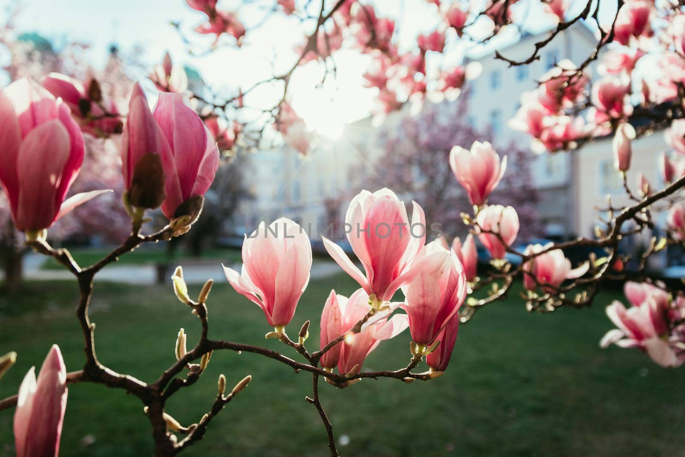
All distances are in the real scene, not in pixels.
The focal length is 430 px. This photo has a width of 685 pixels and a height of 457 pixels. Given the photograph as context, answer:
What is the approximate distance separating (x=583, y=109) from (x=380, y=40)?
48.1 inches

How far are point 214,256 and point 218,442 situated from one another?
59.8 feet

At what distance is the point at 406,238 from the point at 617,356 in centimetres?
597

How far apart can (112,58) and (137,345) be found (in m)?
8.19

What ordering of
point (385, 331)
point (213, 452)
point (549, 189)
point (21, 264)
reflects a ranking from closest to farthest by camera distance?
point (385, 331), point (213, 452), point (21, 264), point (549, 189)

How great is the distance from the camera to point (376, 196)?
0.61m

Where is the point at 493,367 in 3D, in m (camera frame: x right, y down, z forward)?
(1.72, 1.58, 4.86)

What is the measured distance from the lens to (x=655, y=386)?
4320 mm

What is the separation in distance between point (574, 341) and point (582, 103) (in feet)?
16.7

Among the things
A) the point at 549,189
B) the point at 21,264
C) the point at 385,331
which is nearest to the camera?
the point at 385,331

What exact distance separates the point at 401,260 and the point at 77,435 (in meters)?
3.55

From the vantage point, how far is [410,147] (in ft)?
42.1

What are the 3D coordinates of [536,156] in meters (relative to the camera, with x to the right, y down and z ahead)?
(6.31, -2.33, 13.96)

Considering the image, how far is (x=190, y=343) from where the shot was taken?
511 cm

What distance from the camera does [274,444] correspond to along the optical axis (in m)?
3.09

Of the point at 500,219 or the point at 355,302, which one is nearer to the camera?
the point at 355,302

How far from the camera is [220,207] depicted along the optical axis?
19078mm

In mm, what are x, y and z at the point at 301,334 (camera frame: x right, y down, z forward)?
(-61, 157, 632)

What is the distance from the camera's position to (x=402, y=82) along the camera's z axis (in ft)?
9.12

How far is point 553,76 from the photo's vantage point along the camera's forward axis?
57.2 inches

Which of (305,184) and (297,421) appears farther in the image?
(305,184)

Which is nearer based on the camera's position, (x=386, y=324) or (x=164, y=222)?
(x=386, y=324)

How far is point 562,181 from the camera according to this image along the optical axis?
672 inches
